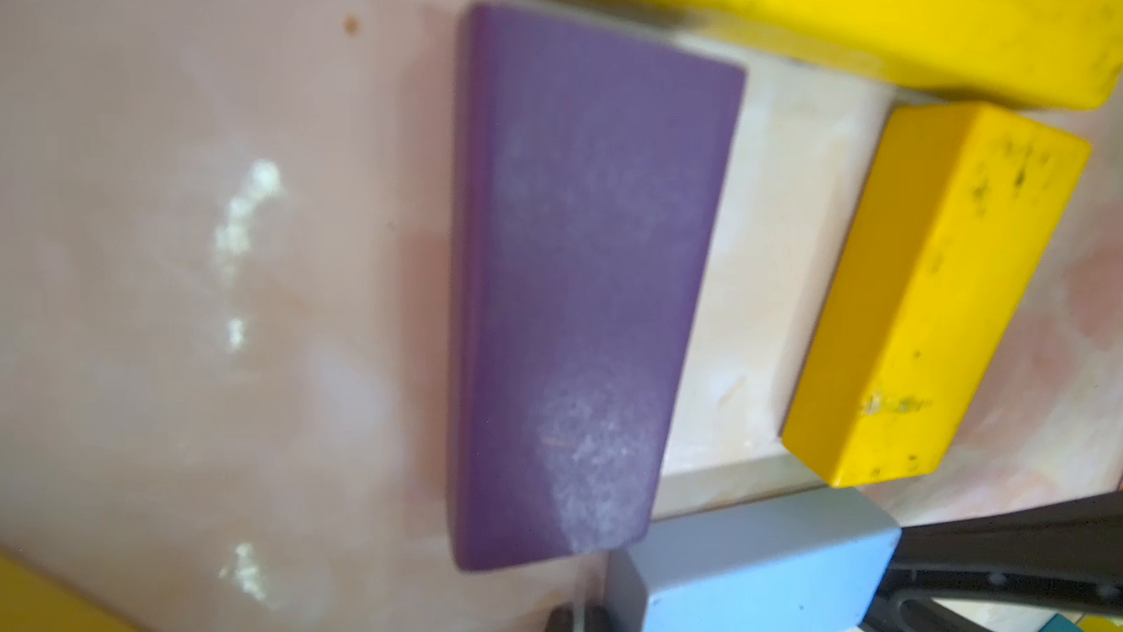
**Question:** How wide is the long yellow block at pixel x=971, y=179, so I know how far to open the claw? (Unit: inches)
**Answer:** 1.3 in

**Question:** Range to the purple block at pixel x=597, y=118? (Unit: inches)
**Answer:** 1.8 in

**Question:** Checking: how far is the long yellow block at pixel x=971, y=179 from my camera right now? (Unit: inches)
**Answer:** 2.6 in

